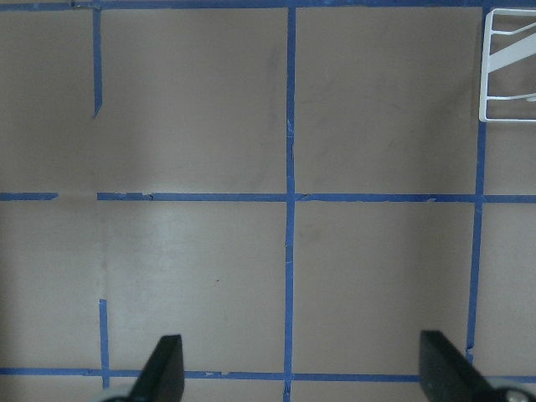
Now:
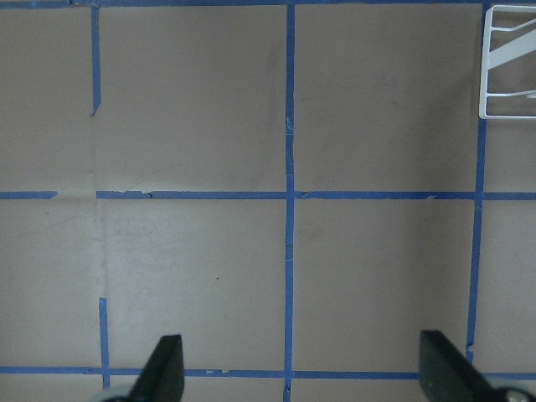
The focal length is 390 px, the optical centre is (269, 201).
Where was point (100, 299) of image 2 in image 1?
[101, 300]
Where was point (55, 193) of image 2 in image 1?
[56, 195]
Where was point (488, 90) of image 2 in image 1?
[488, 94]
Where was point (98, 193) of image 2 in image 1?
[99, 194]
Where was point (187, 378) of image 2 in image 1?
[187, 380]
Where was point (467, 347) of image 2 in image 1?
[467, 350]
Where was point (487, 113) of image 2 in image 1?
[487, 116]
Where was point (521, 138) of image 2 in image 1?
[521, 141]
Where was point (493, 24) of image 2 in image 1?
[493, 28]
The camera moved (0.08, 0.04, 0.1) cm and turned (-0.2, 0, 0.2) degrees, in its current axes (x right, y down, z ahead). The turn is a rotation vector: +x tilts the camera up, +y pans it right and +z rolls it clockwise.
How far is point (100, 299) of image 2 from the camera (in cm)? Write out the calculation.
Match in image 1: (101, 300)
Lens distortion: small
Without the rotation = (101, 300) rotated by (0.2, 0, -0.2) degrees = (101, 299)
Shift in x = 101 - 100 = 1 px, too small to triangulate
Depth ~ 51.6 cm
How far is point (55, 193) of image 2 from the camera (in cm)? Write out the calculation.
Match in image 1: (56, 195)
Lens distortion: small
Without the rotation = (56, 195) rotated by (0.2, 0, -0.2) degrees = (56, 194)
Shift in x = 56 - 55 = 1 px, too small to triangulate
Depth ~ 50.4 cm
